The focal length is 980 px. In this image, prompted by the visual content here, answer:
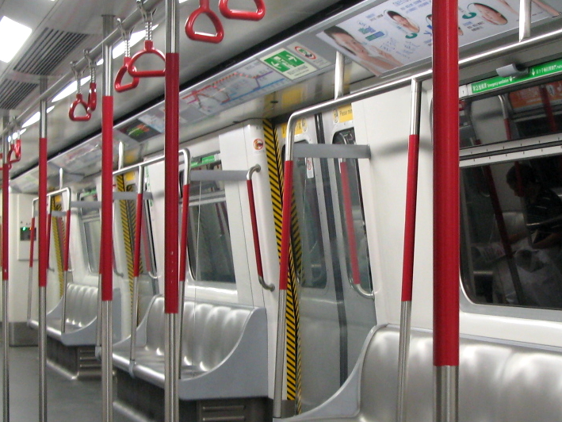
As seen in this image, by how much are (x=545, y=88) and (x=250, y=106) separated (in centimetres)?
311

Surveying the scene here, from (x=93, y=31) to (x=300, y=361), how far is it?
7.37ft

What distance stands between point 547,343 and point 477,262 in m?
0.82

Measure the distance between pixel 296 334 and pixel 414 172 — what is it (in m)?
1.79

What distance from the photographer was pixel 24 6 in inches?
216

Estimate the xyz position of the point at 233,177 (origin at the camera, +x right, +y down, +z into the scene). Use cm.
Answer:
(-37, -26, 774)

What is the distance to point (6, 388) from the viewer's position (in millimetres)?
7553

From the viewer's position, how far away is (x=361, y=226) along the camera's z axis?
6195 mm

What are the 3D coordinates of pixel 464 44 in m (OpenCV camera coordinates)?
(0.92, -0.83, 4.93)

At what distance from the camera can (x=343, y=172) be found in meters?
5.78

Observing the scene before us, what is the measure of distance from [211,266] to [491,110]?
436cm

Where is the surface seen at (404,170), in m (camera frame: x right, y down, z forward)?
(0.74, -0.24, 5.84)

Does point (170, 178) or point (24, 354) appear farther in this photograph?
point (24, 354)

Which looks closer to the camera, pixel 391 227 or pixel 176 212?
pixel 176 212

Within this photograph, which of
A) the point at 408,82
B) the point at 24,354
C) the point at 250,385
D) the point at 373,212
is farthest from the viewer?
the point at 24,354

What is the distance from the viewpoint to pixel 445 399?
189cm

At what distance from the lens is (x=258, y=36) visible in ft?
20.8

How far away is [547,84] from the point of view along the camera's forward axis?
4.58 metres

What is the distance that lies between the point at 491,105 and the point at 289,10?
130cm

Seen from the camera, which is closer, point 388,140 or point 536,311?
point 536,311

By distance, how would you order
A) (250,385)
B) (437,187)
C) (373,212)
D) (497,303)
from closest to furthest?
(437,187), (497,303), (373,212), (250,385)

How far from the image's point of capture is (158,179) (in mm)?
9964

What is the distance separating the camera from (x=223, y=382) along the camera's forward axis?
7.19 m
